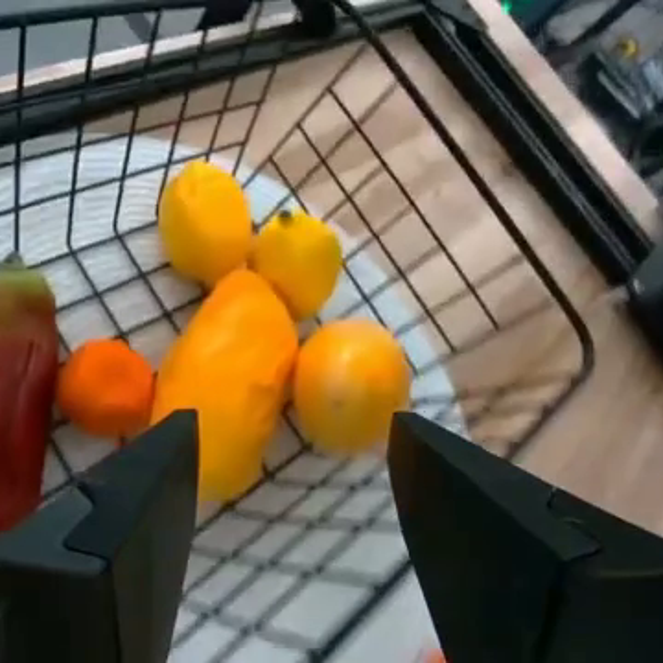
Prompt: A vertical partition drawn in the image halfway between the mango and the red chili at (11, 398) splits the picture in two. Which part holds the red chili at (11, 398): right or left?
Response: left

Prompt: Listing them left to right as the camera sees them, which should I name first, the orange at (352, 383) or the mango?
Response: the mango

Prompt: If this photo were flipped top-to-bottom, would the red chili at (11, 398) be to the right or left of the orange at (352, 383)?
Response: left

